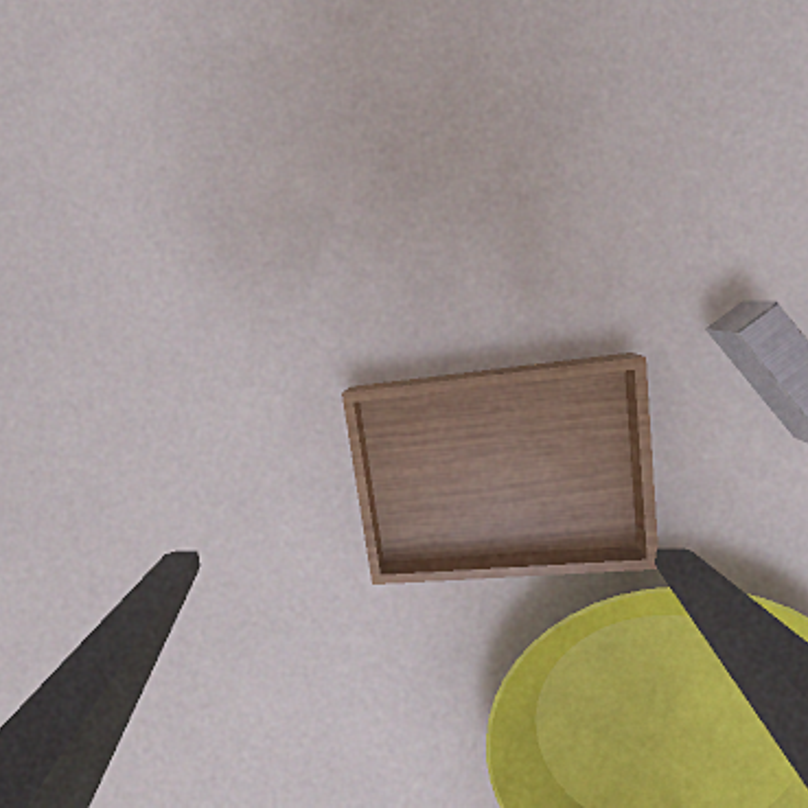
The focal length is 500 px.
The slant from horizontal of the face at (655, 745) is 0°.
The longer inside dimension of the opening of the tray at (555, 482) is 11 cm.
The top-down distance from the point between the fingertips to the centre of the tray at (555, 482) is 3 cm.
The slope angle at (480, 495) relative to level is 0°.
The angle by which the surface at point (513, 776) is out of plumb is 52°.
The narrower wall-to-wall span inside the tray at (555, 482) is 8 cm.
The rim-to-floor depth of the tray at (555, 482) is 1 cm.
